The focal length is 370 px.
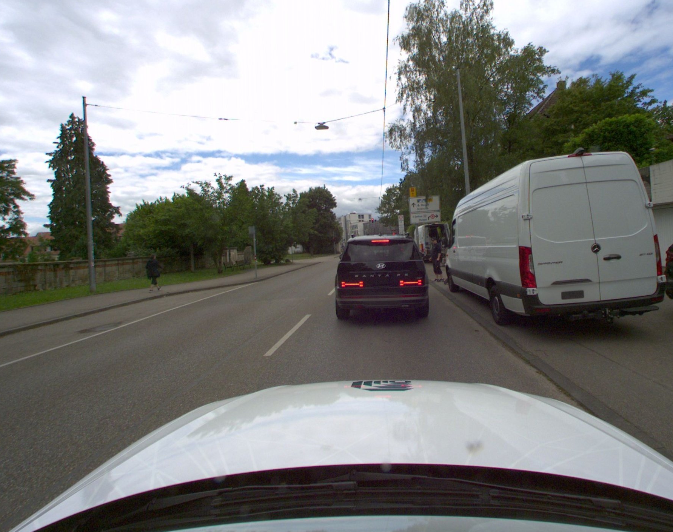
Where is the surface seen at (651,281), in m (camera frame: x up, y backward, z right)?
(-0.22, -4.62, 4.36)

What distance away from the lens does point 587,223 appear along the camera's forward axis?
4651 millimetres

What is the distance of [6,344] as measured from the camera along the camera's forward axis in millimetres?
8528

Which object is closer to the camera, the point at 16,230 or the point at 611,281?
the point at 611,281

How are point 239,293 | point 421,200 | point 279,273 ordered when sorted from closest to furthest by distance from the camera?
point 239,293 < point 421,200 < point 279,273

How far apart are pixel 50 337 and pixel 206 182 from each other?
15.8 metres

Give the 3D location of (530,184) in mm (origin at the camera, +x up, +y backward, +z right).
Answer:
(1143, -4845, 2768)

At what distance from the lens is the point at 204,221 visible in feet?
79.4

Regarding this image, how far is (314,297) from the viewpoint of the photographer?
10.8 metres

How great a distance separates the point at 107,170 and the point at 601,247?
5859 centimetres

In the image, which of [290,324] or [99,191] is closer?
[290,324]

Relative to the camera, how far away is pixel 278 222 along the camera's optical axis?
3380cm

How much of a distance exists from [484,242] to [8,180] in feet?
181

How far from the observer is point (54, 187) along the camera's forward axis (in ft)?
158

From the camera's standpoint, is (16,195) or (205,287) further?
(16,195)

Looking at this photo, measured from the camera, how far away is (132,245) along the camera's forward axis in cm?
3058

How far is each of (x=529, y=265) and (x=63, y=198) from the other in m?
56.9

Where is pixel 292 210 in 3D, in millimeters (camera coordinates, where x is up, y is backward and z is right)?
(5540, -36884, -4131)

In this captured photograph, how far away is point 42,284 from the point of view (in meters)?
18.4

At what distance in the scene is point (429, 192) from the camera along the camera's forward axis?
25.7 m

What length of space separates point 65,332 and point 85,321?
1384mm

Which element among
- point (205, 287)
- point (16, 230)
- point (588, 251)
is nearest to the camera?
point (588, 251)

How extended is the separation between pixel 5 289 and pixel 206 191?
33.2 ft
